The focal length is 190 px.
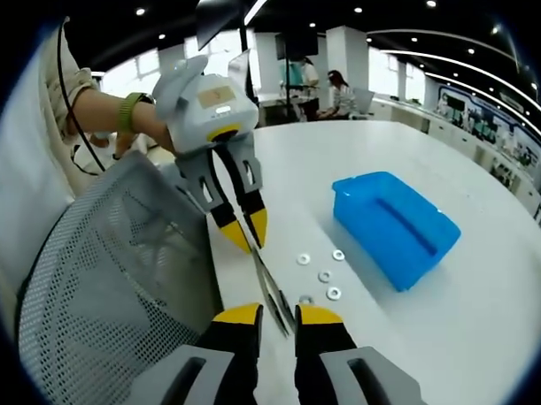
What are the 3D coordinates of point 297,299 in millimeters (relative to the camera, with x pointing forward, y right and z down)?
(173, 28, 100)

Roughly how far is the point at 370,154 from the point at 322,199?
0.926ft

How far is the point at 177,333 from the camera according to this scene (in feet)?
0.462

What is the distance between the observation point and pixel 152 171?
8.90 inches

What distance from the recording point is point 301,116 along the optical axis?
234.9 centimetres

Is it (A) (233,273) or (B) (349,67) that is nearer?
(A) (233,273)

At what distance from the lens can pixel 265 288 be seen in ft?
0.611

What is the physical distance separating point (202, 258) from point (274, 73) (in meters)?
4.749

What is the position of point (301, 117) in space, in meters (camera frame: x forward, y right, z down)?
(2.352, 0.413, -1.177)

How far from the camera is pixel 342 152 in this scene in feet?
1.548

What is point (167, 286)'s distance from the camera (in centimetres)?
17.7

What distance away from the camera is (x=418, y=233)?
0.698 ft

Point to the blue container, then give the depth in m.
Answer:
[393,222], 0.243 m

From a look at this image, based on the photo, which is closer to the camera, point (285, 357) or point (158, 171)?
point (285, 357)

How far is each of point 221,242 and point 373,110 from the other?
3.537 metres

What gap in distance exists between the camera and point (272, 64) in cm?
359.8

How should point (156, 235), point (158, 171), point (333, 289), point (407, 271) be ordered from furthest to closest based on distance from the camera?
point (158, 171) > point (156, 235) > point (333, 289) > point (407, 271)

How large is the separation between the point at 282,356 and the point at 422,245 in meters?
0.235
